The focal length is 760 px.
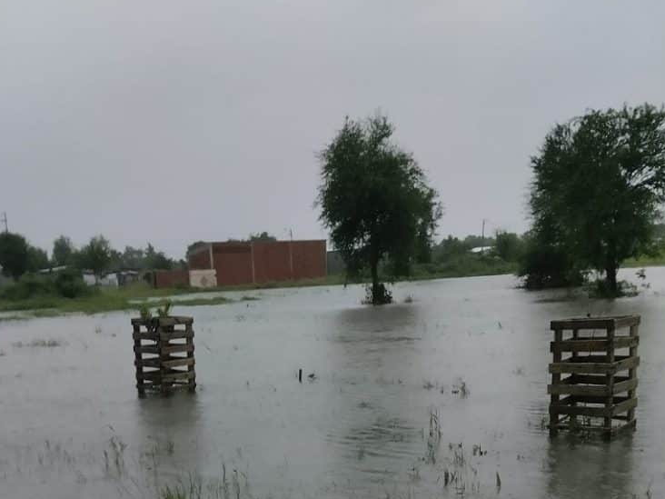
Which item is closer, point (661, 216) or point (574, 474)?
point (574, 474)

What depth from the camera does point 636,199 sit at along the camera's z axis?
32.7 meters

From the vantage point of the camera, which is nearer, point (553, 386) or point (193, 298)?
point (553, 386)

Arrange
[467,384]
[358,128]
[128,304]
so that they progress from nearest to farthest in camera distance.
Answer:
[467,384]
[358,128]
[128,304]

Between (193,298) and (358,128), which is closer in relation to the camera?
(358,128)

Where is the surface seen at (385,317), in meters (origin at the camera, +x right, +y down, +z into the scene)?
(2.11, 2.70, 30.24)

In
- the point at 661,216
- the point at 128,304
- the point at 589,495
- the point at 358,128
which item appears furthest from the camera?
the point at 128,304

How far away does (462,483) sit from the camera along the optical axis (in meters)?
7.39

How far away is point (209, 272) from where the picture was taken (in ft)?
261

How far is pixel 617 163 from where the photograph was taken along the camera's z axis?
32.2 m

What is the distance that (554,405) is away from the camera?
8876 millimetres

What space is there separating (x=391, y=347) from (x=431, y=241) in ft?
79.2

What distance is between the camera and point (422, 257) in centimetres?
4250

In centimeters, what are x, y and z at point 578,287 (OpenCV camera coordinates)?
(1412, 219, 4390)

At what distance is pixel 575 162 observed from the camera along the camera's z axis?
3391cm

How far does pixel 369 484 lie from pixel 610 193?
1094 inches

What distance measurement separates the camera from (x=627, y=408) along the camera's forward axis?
902 cm

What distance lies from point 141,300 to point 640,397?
47.9 metres

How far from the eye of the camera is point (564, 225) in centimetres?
3458

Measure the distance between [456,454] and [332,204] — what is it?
31373 mm

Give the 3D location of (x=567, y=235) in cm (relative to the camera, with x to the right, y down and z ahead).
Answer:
(1083, -63, 3524)

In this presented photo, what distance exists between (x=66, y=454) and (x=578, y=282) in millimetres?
38784

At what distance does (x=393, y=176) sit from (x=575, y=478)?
3245 cm
